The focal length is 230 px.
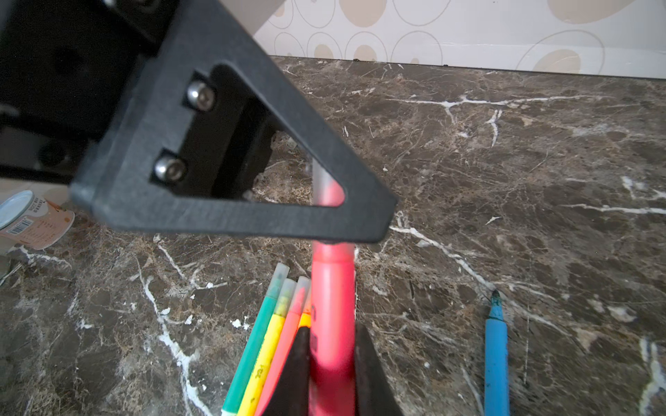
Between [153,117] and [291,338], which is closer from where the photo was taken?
[153,117]

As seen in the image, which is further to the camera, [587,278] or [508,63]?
[508,63]

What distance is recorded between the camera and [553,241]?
22.6 centimetres

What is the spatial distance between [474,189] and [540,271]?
3.91 inches

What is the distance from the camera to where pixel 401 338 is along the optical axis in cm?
21.1

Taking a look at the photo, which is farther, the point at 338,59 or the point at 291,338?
the point at 338,59

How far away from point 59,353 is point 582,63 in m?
0.809

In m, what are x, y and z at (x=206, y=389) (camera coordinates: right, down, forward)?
(-0.123, 0.167, 0.228)

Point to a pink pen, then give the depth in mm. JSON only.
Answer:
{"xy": [332, 284], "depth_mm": 76}

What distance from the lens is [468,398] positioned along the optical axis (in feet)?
0.590

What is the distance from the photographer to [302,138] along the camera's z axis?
2.83 inches

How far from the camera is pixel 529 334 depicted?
192 mm

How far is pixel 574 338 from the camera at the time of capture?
0.185 meters

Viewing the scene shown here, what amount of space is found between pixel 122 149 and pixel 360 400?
0.091m

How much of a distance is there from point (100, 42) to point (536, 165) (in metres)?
0.368

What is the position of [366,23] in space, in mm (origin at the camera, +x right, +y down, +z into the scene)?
(71, -345, 471)

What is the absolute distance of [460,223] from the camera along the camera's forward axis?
0.843 ft

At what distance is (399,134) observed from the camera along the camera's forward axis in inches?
13.81
